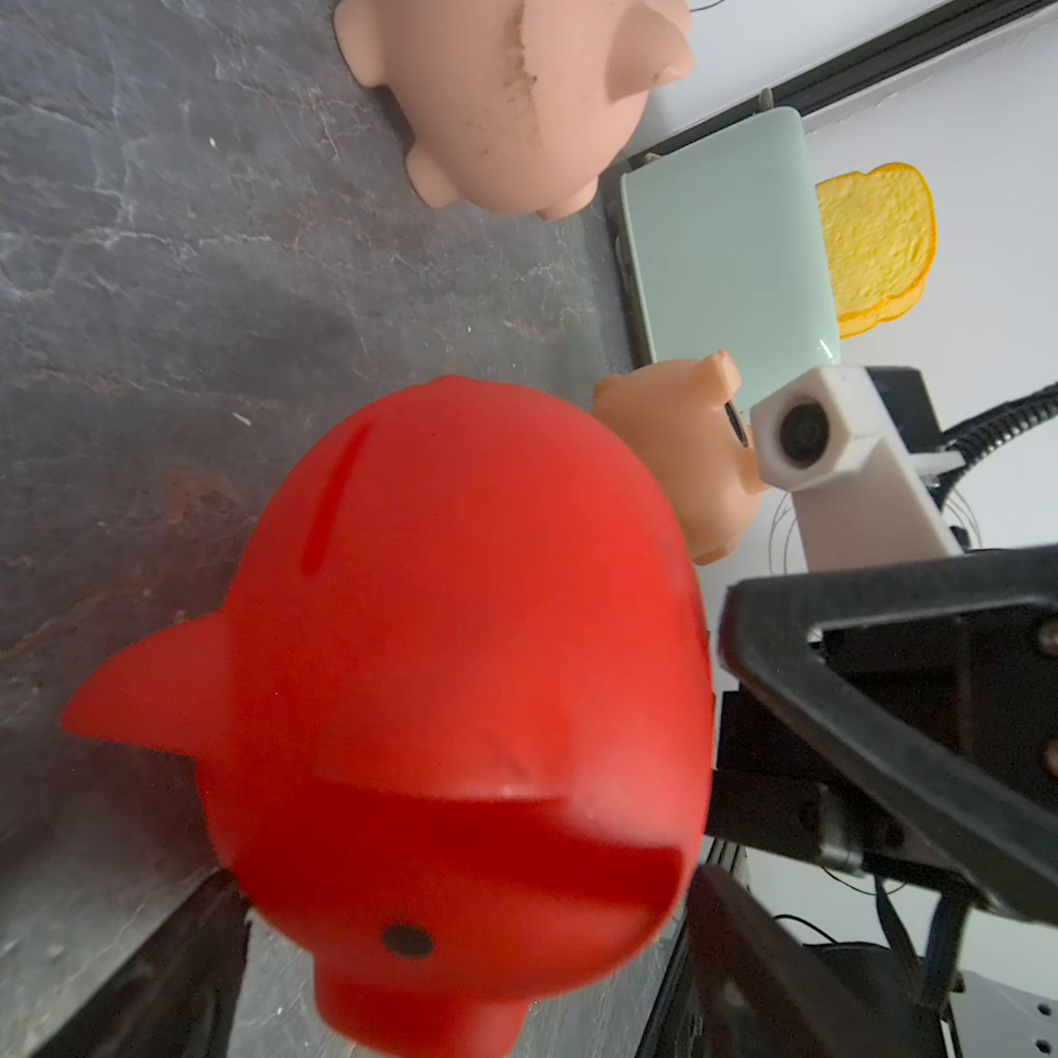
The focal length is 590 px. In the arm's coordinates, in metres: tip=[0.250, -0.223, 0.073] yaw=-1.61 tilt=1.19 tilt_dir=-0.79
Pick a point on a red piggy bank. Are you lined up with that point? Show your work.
Red piggy bank: pixel (431, 703)
Going straight down, the gripper lands at: (465, 870)
Error right in the picture ≈ -0.028 m
Error up in the picture ≈ 0.024 m
Picture right, in the arm's axes = (cos(yaw), sin(yaw)) = (cos(-1.61), sin(-1.61)) = (-0.039, -0.999)
Picture up, in the arm's axes = (-sin(yaw), cos(yaw)) = (0.999, -0.039)
Move = error right * picture right + error up * picture up = -0.028 * (-0.039, -0.999) + 0.024 * (0.999, -0.039) = (0.025, 0.027) m
Target = tip + move = (0.250, -0.223) + (0.025, 0.027) = (0.275, -0.196) m
Length of the move = sqrt(0.025^2 + 0.027^2) = 0.037 m
Lined up (within 0.02 m)? 0.037 >= 0.02, so no
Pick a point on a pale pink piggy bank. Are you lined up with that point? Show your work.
Pale pink piggy bank: pixel (519, 82)
Going straight down, the gripper lands at: (465, 870)
Error right in the picture ≈ 0.053 m
Error up in the picture ≈ 0.219 m
Picture right, in the arm's axes = (cos(yaw), sin(yaw)) = (cos(-1.61), sin(-1.61)) = (-0.039, -0.999)
Picture up, in the arm's axes = (-sin(yaw), cos(yaw)) = (0.999, -0.039)
Move = error right * picture right + error up * picture up = 0.053 * (-0.039, -0.999) + 0.219 * (0.999, -0.039) = (0.217, -0.061) m
Target = tip + move = (0.250, -0.223) + (0.217, -0.061) = (0.467, -0.284) m
Length of the move = sqrt(0.217^2 + (-0.061)^2) = 0.225 m
Lined up (within 0.02 m)? 0.225 >= 0.02, so no
